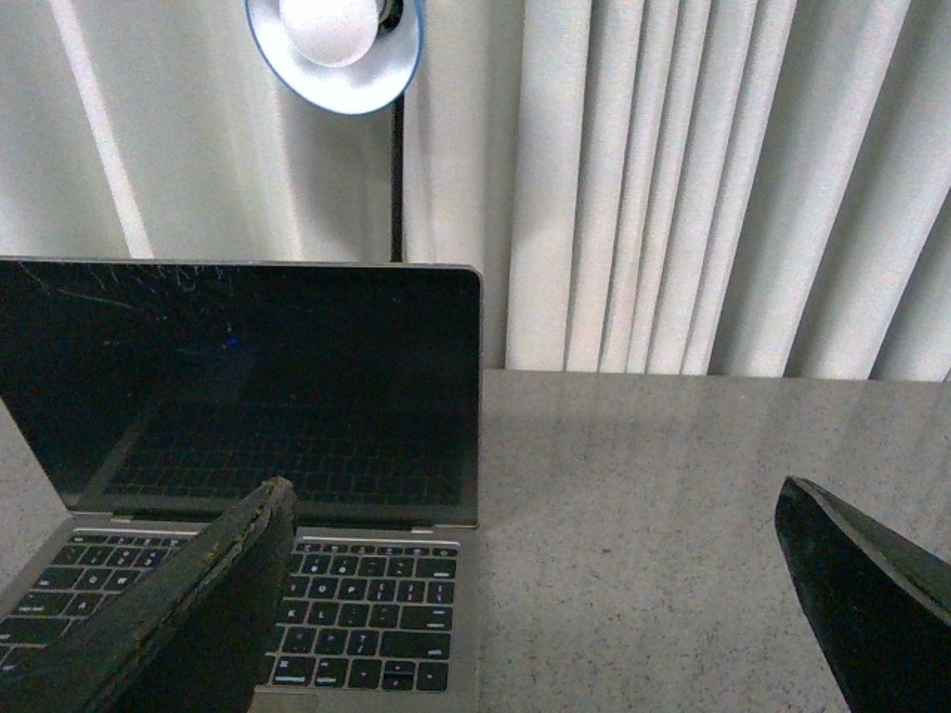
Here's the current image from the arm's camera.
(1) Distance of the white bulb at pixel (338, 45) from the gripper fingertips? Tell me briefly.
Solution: The white bulb at pixel (338, 45) sits 14.0 inches from the gripper's fingertips.
